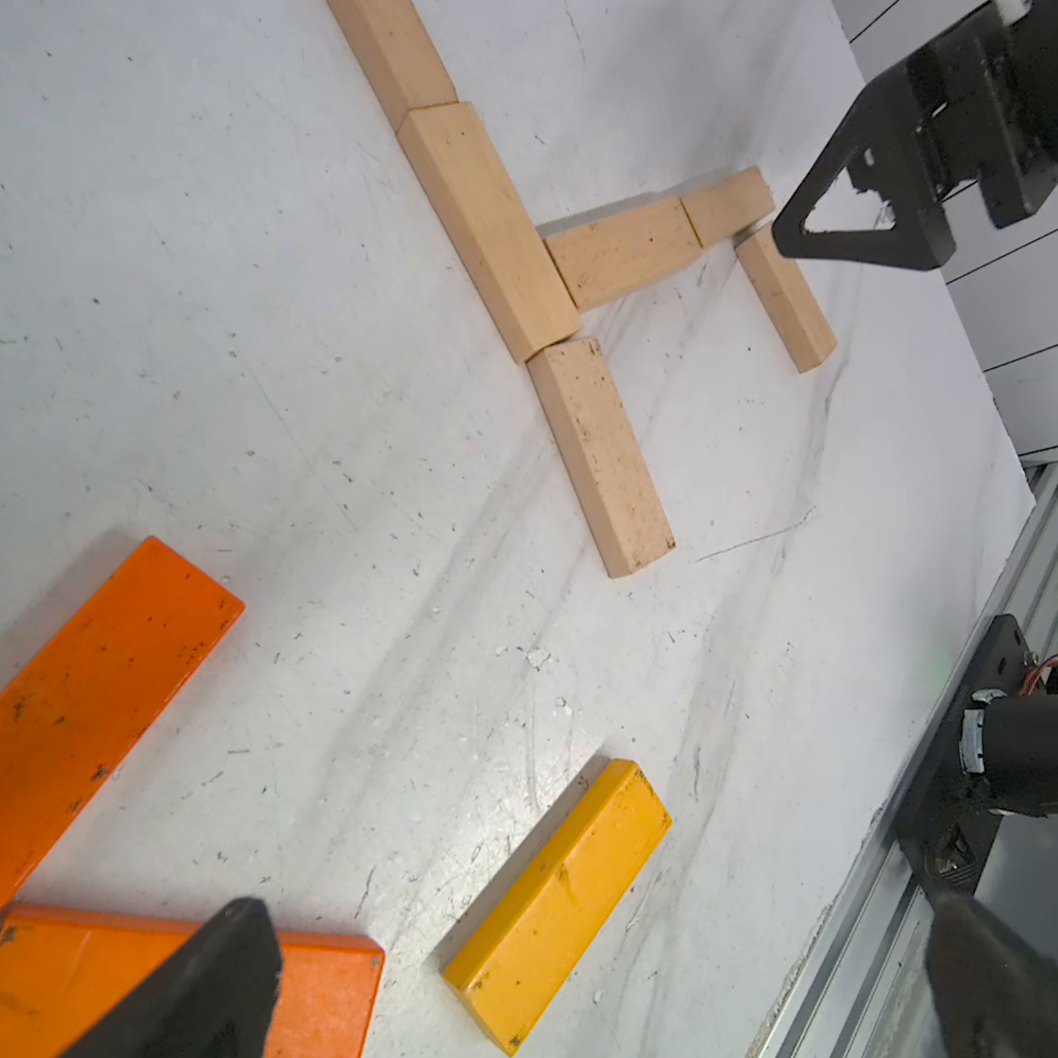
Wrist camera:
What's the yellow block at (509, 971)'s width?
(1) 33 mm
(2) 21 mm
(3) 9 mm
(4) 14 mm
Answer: (1) 33 mm
